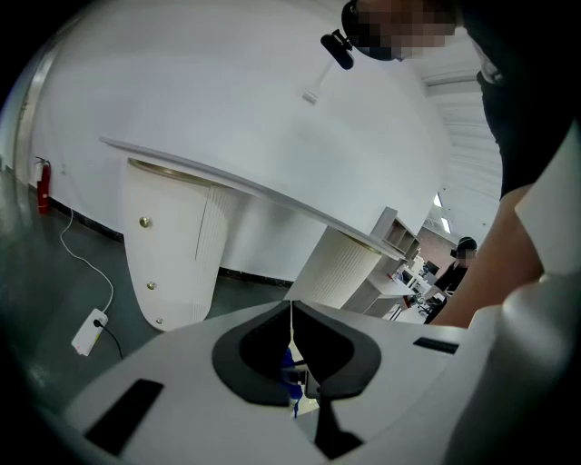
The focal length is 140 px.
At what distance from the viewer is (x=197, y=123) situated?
527 mm

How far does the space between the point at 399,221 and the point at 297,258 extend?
3.342 feet

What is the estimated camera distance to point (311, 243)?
3.427 ft

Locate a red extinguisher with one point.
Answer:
[44,185]

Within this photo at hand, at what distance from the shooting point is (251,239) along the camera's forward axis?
89.6 cm

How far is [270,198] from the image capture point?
0.285 metres

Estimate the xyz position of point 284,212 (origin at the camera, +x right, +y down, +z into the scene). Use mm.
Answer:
(-33, -137, 881)

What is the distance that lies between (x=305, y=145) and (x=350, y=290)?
0.822 meters

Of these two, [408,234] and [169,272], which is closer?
[169,272]

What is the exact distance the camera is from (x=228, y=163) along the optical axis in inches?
26.26

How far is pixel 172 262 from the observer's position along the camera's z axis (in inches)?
12.63

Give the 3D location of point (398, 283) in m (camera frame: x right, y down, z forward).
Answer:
(1.297, 0.593, 1.323)

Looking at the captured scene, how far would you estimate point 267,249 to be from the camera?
3.148 feet

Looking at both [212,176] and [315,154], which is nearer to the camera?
[212,176]

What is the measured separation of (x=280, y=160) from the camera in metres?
0.736

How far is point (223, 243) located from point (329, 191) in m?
0.736

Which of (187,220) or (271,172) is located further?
(271,172)

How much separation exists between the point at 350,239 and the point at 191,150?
902mm
